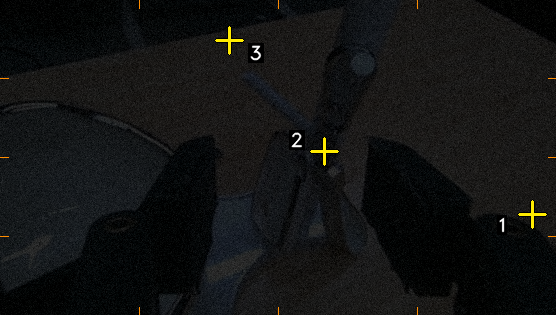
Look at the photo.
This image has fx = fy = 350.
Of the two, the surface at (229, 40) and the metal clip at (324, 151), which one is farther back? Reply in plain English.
The surface at (229, 40) lies farther out.
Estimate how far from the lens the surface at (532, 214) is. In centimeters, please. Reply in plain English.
28.3 cm or so.
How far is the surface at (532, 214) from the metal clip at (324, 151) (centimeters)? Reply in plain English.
20.9 cm
